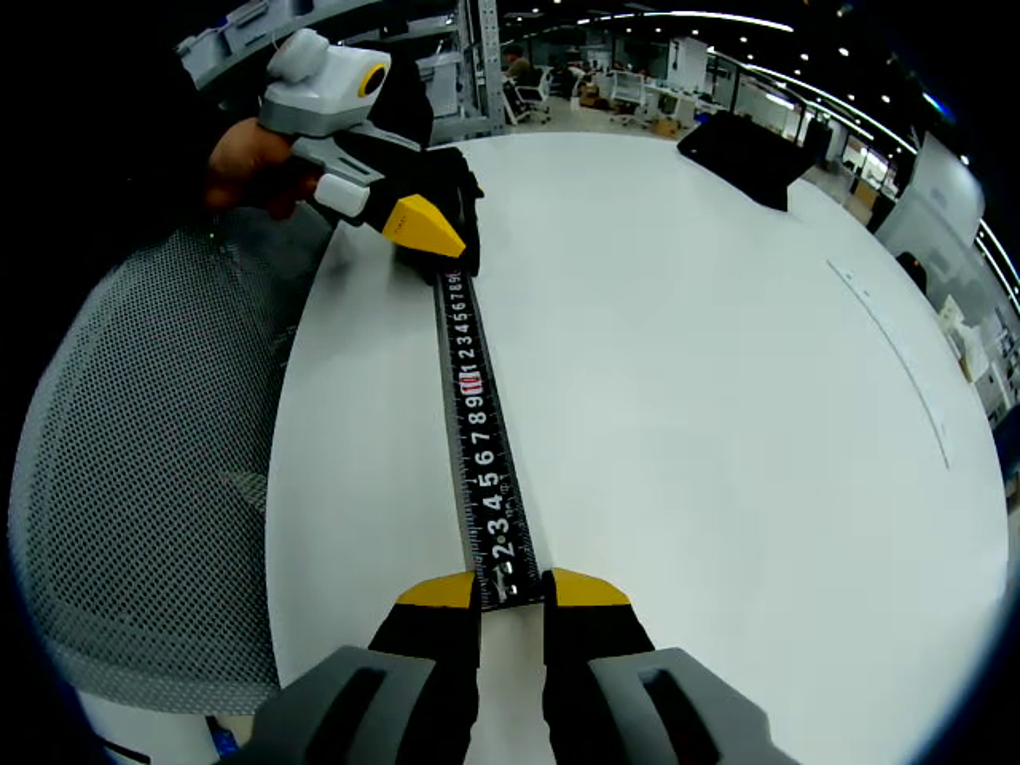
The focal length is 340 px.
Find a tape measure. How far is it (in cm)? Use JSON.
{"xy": [490, 506], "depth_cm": 12.4}
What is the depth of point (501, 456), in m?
0.14
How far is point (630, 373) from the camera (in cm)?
16.5
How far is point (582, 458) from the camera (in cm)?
14.6
